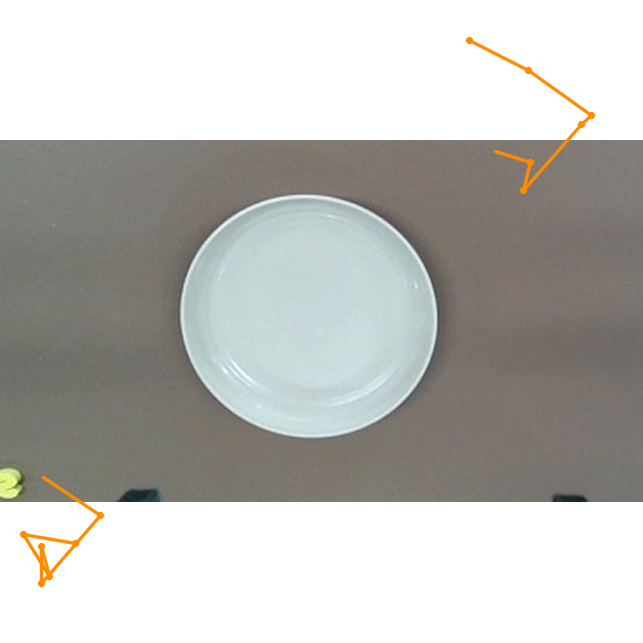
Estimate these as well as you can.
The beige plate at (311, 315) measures 7.9 in across.
